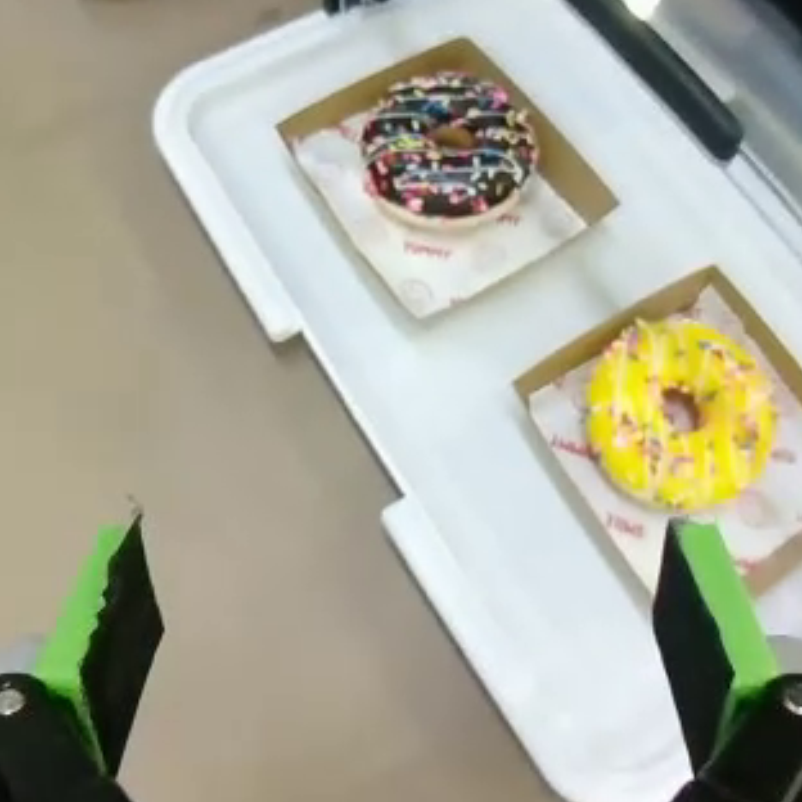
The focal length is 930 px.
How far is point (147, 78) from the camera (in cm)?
55.6
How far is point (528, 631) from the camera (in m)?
0.396
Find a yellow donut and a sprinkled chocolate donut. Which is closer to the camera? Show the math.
Yellow donut: pixel (679, 402), depth ≈ 42.6 cm
Sprinkled chocolate donut: pixel (451, 152), depth ≈ 47.9 cm
Compare the depths: 42.6 < 47.9
Closer to the camera: yellow donut
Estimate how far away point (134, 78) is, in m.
0.556
